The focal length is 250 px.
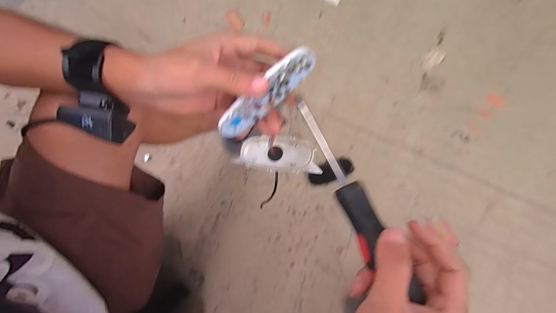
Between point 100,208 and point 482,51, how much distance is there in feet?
3.63

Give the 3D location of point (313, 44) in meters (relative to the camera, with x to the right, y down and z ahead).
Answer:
(0.114, -0.362, 0.808)

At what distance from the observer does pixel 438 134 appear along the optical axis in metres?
0.73

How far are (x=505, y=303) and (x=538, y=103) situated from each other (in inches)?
24.12

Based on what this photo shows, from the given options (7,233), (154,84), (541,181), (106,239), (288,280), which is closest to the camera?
(154,84)

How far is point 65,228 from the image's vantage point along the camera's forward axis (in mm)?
318

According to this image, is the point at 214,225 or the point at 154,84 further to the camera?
the point at 214,225

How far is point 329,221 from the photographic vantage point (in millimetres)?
649

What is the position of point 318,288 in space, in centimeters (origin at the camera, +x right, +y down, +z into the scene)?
(9.9, 32.5, 61.5)

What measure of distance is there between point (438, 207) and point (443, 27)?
0.60 meters

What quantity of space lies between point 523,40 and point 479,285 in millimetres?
807

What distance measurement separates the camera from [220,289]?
0.61 meters

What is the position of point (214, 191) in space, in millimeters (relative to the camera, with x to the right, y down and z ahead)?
(-170, 93, 665)

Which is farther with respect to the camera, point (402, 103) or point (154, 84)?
point (402, 103)

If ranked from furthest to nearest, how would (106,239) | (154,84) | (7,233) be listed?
(106,239)
(7,233)
(154,84)

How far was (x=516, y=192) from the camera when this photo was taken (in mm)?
696

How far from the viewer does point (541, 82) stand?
2.612ft

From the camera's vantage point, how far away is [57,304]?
11.24 inches

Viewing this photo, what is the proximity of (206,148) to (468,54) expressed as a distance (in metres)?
0.88

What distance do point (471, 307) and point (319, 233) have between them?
38.9cm

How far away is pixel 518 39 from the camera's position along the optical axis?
838 millimetres

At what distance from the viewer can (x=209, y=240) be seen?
2.069ft

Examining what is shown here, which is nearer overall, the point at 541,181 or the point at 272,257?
the point at 272,257
